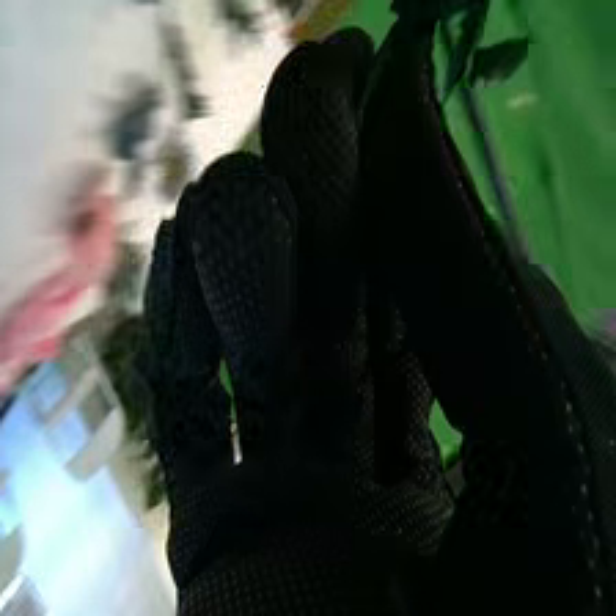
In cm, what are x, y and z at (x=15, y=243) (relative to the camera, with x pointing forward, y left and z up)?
(19.9, 19.1, 2.3)

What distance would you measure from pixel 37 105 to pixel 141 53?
0.056m

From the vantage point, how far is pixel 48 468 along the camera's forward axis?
2.594m

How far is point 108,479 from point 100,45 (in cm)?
307.6

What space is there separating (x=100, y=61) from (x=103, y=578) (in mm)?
3364

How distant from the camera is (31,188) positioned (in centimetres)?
18.1

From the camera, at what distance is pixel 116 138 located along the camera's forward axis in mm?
214

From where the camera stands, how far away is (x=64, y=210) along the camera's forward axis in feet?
0.709

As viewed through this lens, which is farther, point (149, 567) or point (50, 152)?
point (149, 567)

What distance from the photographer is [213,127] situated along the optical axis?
33.0cm

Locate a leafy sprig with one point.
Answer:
[499, 59]

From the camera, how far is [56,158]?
0.181m

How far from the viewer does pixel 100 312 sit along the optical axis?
1.314 feet

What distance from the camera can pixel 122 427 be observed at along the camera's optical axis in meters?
2.580

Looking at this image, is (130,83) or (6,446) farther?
(6,446)

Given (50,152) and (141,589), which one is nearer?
(50,152)

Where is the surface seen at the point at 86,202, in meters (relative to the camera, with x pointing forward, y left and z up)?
(0.225, 0.164, 0.043)

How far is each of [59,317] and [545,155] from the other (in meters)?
1.429
